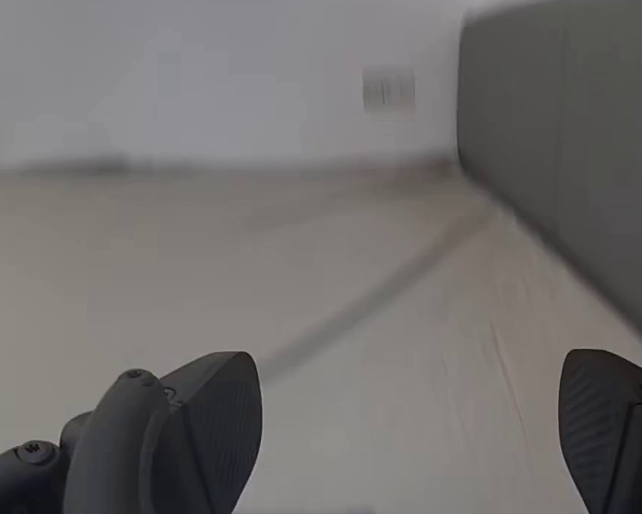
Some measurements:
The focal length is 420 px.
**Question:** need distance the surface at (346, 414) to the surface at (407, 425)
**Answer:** roughly 0.074 m

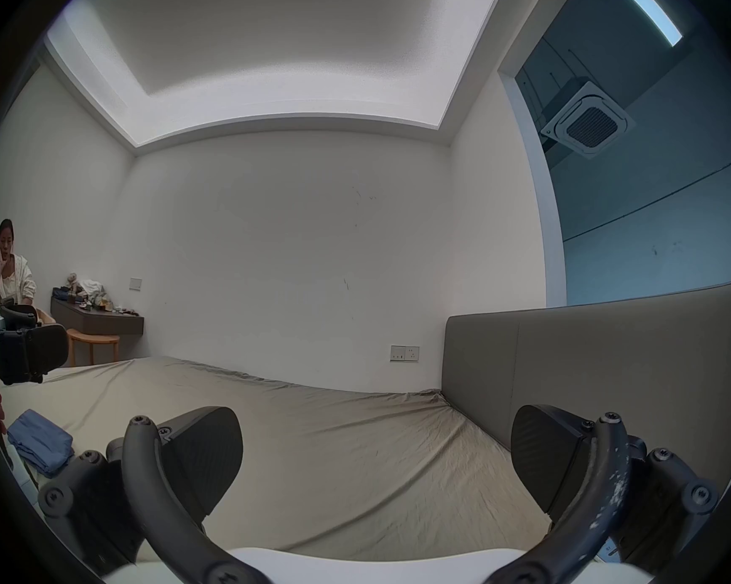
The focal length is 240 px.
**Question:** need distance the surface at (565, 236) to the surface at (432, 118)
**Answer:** roughly 4.759 m

